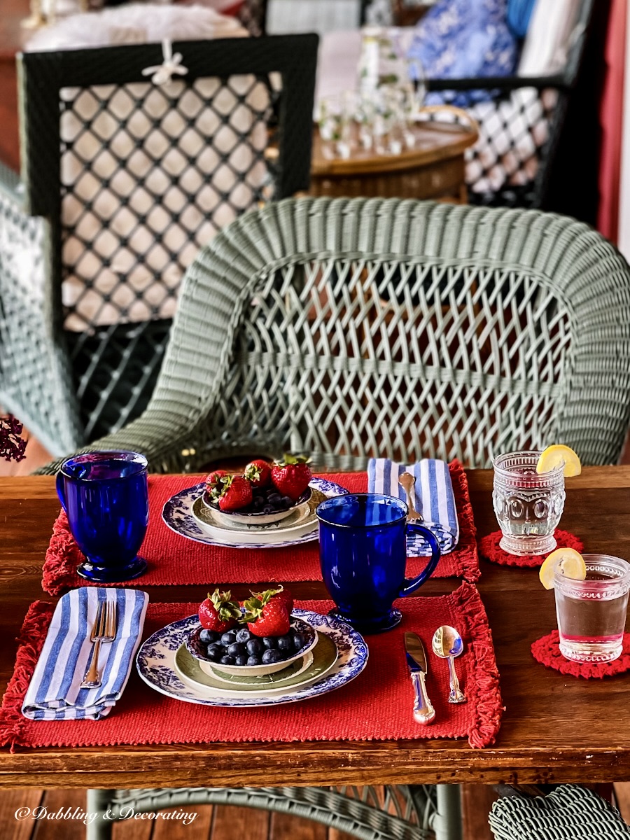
depth at the cobalt blue glass mug at pixel (368, 557)	1.83 meters
the folded striped napkin at pixel (77, 654) depth (from camera)	1.79 meters
the red woven placemat at pixel (240, 562) depth (from camera)	2.01 meters
depth at the blue floral transferware plate at pixel (180, 629)	1.82 meters
